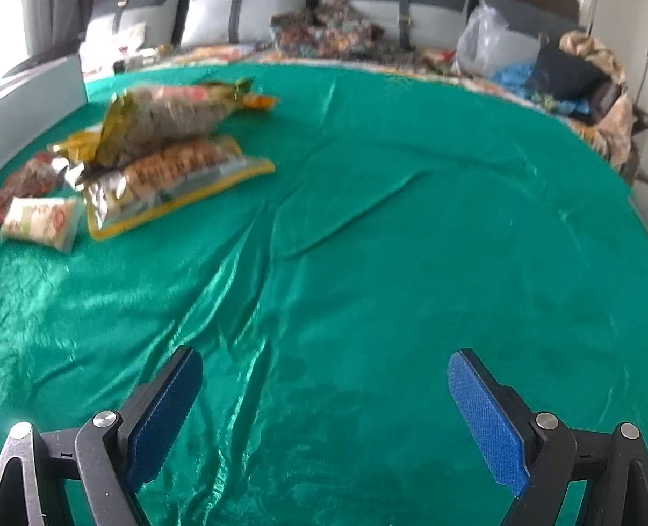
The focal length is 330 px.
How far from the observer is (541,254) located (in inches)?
8.05

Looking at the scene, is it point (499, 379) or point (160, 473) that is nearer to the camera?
point (160, 473)

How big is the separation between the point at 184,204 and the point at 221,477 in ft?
0.573

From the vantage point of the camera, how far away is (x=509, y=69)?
996 mm

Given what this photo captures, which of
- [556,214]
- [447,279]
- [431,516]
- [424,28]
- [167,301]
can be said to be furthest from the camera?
[424,28]

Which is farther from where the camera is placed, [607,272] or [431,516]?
[607,272]

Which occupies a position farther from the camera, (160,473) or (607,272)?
(607,272)

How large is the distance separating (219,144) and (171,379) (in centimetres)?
22.0

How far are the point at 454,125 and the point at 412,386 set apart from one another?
376mm

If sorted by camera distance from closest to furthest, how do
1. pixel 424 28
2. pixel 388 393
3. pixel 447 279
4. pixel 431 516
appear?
pixel 431 516 < pixel 388 393 < pixel 447 279 < pixel 424 28

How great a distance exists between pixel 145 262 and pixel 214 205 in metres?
0.063

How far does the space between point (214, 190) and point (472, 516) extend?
24.1 centimetres

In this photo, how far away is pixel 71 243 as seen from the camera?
0.177 m

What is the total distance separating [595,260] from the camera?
20.6 centimetres

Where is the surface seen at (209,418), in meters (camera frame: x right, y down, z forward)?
(-0.046, 0.063, 0.118)

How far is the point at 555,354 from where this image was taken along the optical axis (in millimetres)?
146

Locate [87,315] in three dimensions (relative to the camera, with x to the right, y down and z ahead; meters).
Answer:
(-0.128, 0.029, 0.146)

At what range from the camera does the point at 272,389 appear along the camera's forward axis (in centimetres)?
13.1

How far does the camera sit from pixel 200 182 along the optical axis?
0.218 metres

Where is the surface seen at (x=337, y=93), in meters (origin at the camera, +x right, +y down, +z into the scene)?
(0.020, -0.249, 0.443)

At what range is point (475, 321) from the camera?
16.1 cm

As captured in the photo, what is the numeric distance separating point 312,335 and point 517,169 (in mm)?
294

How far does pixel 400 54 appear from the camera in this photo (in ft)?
2.985
